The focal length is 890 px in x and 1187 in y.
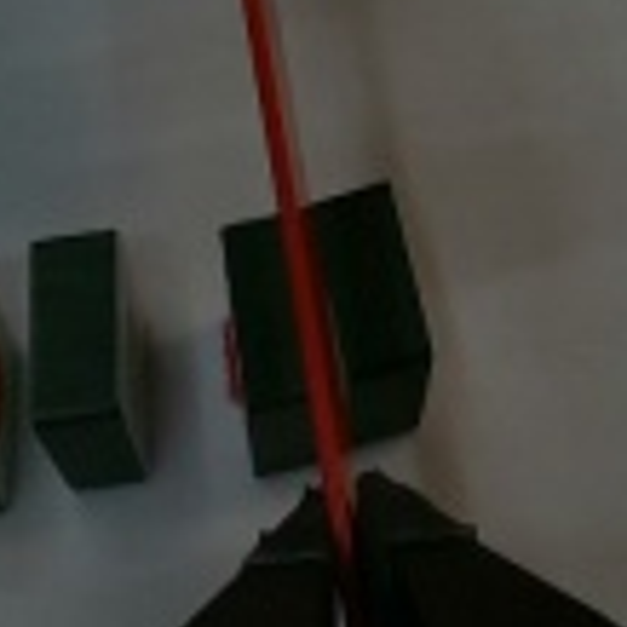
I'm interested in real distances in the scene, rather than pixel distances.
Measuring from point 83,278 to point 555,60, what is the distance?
0.15 meters

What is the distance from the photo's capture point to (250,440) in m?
0.21

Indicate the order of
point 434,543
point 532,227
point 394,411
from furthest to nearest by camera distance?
1. point 532,227
2. point 394,411
3. point 434,543

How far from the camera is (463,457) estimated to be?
0.23 meters

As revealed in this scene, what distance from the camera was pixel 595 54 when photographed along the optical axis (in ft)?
0.89

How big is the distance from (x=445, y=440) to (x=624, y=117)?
0.310 ft

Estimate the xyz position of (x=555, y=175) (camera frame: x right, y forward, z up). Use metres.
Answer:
(0.070, 0.259, 0.030)

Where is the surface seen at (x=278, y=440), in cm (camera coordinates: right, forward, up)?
(-0.8, 21.6, -2.3)

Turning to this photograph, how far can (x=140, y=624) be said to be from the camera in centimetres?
22.1

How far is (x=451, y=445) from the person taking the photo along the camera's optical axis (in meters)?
0.23

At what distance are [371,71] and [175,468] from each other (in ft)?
0.36

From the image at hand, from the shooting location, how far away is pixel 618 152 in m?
0.26

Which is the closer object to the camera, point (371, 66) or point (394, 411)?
point (394, 411)

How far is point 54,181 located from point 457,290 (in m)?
0.12

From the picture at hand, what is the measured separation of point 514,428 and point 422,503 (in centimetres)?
11.5

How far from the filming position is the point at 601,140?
0.26 m

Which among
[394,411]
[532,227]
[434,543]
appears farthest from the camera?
[532,227]

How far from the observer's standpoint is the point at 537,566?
0.728ft

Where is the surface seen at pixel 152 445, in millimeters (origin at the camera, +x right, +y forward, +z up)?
(-43, 236, -27)

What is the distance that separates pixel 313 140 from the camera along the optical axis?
0.872 feet

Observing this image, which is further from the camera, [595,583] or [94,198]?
[94,198]
